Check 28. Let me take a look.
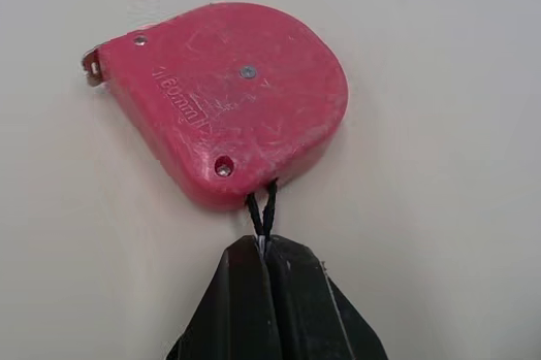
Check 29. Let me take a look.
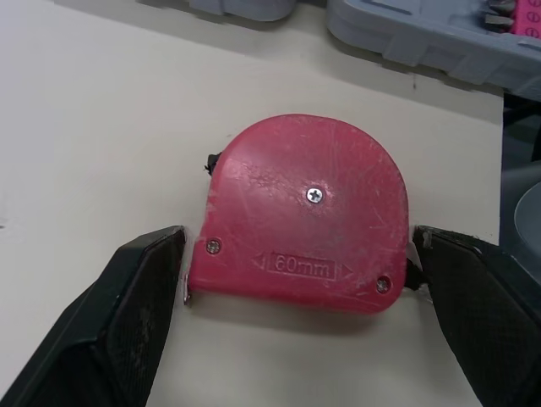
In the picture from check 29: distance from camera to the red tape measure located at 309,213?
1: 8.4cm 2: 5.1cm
1
